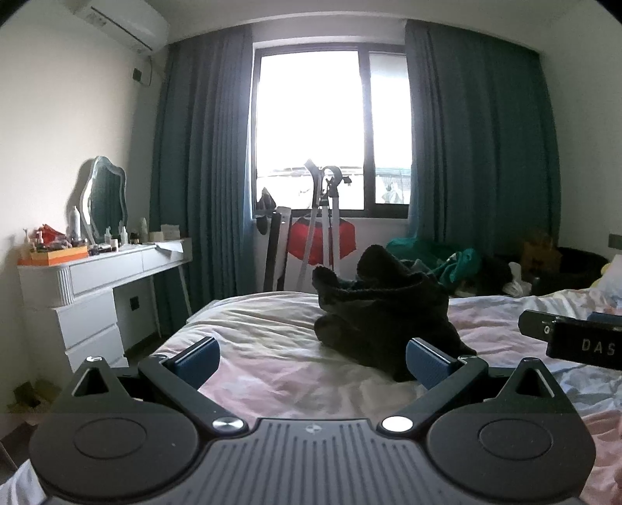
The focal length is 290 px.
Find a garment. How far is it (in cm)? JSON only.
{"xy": [393, 302], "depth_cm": 50.3}
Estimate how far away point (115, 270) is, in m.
1.162
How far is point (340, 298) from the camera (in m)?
0.548
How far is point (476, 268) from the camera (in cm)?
140.6
